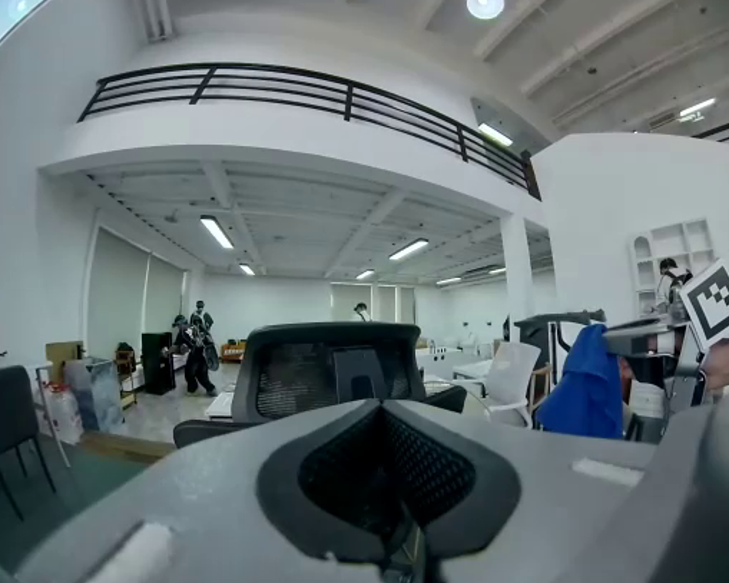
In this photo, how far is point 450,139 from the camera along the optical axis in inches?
89.13

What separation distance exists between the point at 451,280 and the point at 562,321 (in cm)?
364.1

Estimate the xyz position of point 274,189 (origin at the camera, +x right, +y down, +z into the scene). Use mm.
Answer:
(-1068, -1202, 2345)

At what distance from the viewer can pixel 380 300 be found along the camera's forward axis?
5.37 m

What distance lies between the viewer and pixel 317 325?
267 millimetres

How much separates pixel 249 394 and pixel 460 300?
5.63m

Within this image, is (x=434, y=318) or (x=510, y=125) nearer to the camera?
(x=510, y=125)

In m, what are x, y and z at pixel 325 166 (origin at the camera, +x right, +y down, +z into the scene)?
(-0.328, -1.042, 1.667)

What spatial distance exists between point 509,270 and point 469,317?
3051mm

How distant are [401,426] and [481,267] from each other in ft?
17.88

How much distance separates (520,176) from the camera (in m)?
2.71

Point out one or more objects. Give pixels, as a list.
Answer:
- cloth [582, 384]

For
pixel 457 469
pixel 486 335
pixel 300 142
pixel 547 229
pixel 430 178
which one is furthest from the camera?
pixel 486 335

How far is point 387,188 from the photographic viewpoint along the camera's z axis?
2.36m

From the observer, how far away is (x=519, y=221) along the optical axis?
231.6cm

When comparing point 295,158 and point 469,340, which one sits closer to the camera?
point 295,158

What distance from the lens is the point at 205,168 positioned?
1.59m

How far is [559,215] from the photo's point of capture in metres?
2.40
